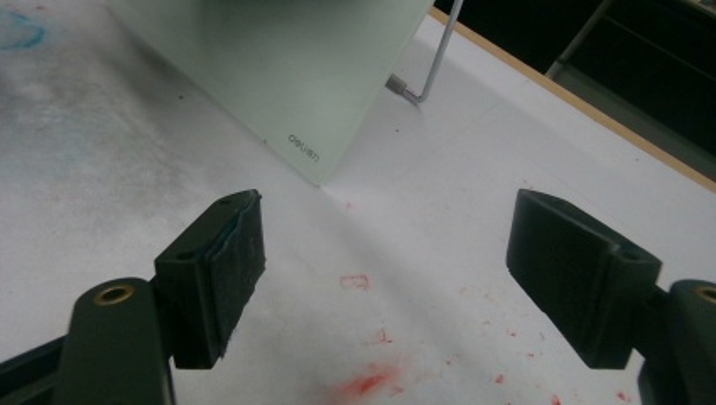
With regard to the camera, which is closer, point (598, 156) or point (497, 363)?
point (497, 363)

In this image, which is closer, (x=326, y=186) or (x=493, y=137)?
(x=326, y=186)

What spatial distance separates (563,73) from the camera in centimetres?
150.7

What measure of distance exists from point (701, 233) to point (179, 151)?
1.304ft

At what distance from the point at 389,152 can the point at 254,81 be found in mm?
94

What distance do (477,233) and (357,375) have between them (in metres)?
0.114

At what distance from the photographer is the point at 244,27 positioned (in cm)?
20.2

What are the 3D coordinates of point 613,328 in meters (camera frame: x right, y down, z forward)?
(0.051, 0.025, 0.072)

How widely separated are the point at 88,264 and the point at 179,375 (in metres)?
0.057

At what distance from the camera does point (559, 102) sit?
1.274ft

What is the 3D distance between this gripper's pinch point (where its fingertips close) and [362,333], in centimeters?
6.6

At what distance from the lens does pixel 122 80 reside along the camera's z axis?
0.211 metres

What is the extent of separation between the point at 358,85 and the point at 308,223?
0.072 m

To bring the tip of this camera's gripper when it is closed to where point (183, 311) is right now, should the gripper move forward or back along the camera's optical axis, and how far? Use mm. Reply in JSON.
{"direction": "back", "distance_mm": 46}

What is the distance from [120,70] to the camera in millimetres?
216

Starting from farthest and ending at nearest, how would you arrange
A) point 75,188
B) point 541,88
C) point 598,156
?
1. point 541,88
2. point 598,156
3. point 75,188

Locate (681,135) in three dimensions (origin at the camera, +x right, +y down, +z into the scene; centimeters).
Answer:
(120.3, -24.6, 135.3)

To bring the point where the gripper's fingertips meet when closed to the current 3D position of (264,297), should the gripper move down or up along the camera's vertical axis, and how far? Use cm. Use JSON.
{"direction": "down", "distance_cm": 3.3}

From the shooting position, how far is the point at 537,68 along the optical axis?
1.566m

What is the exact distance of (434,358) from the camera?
158 millimetres

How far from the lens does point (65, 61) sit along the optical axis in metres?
0.207

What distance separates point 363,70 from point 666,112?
1664 millimetres

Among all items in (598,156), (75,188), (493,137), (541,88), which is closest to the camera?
(75,188)

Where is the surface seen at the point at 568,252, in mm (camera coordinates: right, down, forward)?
(47, 11, 81)

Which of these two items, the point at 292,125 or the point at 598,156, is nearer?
the point at 292,125

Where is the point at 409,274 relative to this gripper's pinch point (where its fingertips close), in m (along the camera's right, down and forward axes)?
(0.017, 0.029, 0.071)

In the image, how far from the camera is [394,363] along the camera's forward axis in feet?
0.496
